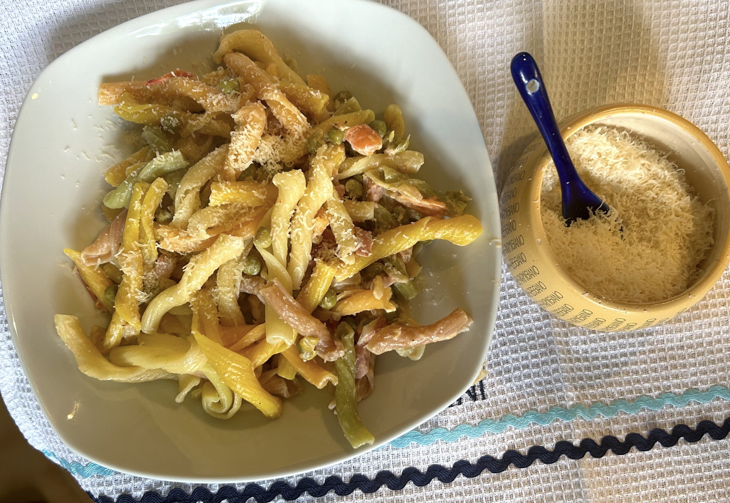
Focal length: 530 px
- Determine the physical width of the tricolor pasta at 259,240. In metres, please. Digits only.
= 0.182
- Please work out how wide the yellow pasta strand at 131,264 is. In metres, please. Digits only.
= 0.010
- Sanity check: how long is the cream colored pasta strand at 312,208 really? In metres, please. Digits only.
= 0.060
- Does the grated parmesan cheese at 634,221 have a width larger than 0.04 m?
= yes
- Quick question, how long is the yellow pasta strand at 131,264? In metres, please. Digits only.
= 0.069
